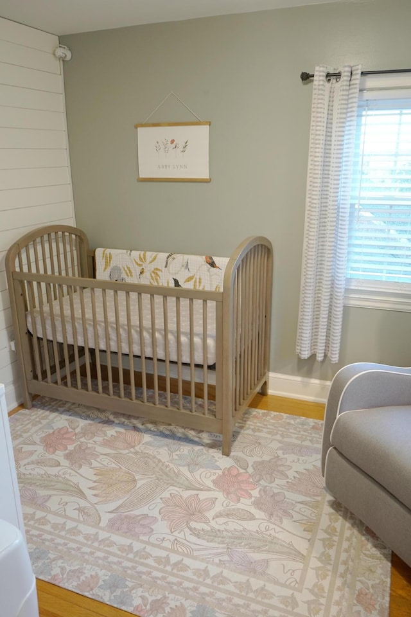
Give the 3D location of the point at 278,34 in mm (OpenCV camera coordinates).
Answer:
(400, -1502, 2646)

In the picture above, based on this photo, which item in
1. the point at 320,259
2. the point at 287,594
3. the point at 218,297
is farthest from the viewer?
the point at 320,259

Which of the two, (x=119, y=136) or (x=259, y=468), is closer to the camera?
(x=259, y=468)

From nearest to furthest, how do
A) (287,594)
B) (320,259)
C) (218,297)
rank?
(287,594), (218,297), (320,259)

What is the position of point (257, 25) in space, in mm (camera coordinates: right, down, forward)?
(290, -1567, 2674)

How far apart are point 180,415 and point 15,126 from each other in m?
1.95

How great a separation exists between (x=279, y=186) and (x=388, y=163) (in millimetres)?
610

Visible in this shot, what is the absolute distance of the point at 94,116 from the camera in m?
3.20

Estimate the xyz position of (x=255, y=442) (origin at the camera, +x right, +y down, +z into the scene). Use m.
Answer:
(0.27, 0.73, 2.63)

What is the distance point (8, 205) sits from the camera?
2.86 metres

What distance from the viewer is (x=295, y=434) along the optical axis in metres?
2.71

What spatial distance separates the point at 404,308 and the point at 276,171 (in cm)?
108

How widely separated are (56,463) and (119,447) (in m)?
0.33

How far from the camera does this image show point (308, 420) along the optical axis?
9.44 feet

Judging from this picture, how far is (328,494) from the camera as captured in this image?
2225 millimetres

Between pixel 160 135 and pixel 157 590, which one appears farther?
pixel 160 135

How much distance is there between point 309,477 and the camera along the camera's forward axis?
2338 mm

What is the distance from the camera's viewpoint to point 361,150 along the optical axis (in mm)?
2643

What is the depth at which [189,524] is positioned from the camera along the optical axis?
205cm

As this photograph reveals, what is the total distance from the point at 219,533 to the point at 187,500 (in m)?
0.24

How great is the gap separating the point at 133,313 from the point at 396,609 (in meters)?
1.85

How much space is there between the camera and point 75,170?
11.0 ft

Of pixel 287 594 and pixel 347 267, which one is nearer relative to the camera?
pixel 287 594
